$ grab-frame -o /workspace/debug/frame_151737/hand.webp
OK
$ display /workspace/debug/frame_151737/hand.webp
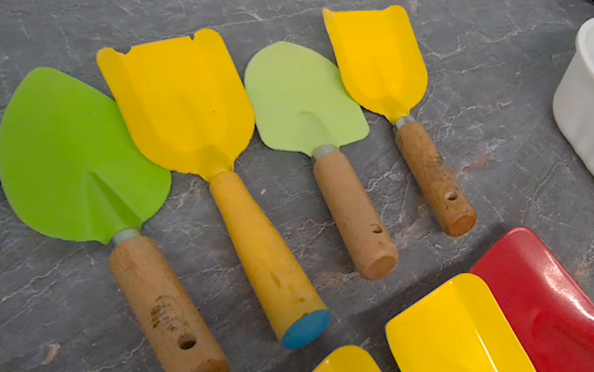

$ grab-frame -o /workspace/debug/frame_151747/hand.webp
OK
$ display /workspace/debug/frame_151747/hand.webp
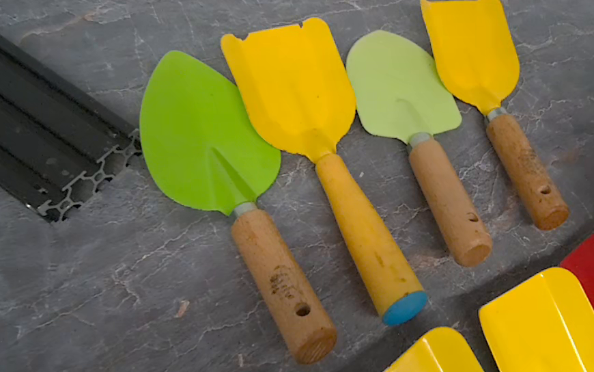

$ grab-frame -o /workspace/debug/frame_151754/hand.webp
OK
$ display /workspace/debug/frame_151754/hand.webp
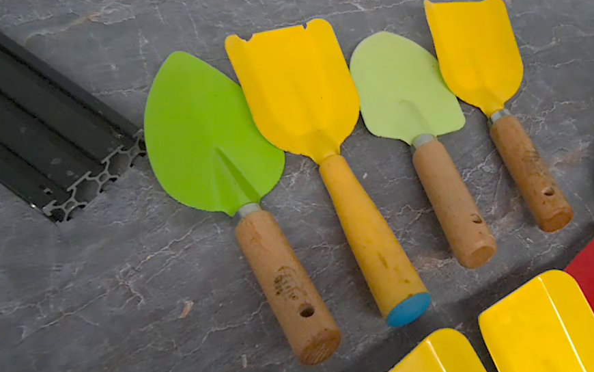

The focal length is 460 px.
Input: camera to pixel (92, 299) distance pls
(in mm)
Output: About 257 millimetres.
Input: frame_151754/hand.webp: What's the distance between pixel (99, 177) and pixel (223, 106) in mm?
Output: Roughly 76 millimetres.
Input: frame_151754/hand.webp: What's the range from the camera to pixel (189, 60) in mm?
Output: Estimated at 313 millimetres.
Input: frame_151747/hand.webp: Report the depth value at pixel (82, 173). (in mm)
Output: Around 270 millimetres.
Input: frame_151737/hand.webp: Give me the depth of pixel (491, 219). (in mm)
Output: 286 millimetres.
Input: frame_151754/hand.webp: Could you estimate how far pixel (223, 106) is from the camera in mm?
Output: Its depth is about 306 millimetres.
